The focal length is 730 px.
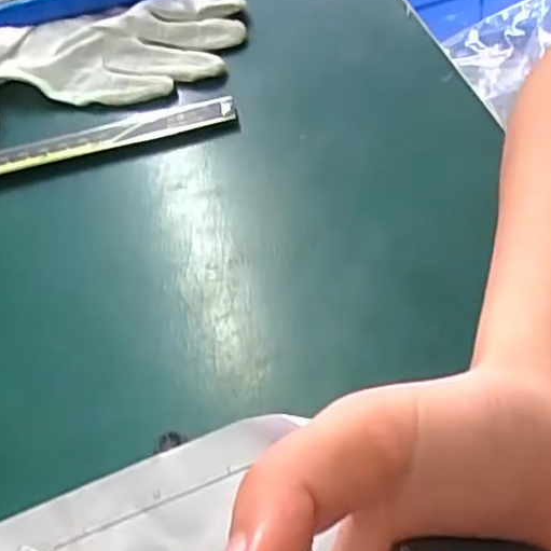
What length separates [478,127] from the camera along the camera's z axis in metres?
0.334

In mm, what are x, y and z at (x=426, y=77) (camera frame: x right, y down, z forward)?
(78, -102, 361)

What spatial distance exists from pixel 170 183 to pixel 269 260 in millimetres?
69

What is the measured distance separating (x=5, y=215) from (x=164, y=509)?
17.2cm

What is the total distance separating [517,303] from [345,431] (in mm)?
75

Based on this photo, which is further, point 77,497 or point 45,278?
point 45,278

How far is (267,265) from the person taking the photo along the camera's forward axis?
31.5 cm

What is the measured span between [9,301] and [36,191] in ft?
0.195

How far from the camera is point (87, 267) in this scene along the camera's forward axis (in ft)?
1.103

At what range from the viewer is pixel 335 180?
0.345 m

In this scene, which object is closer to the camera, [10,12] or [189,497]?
[189,497]

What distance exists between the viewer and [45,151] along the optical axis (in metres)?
0.367

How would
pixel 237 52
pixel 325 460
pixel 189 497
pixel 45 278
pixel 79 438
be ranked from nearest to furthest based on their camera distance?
pixel 325 460
pixel 189 497
pixel 79 438
pixel 45 278
pixel 237 52

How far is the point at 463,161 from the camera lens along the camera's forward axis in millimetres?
331

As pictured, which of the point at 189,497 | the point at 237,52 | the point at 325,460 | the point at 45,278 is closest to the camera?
the point at 325,460

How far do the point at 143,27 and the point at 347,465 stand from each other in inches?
12.06

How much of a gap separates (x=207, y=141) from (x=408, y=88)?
10.5 centimetres

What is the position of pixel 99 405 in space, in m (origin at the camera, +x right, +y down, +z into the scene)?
(-0.066, 0.048, 0.295)

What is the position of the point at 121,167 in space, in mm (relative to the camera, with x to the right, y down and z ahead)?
(-75, -53, 360)

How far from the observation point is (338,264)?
31.6 centimetres

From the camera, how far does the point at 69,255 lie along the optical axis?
0.339m

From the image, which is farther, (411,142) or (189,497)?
(411,142)

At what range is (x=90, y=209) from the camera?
35.0 cm
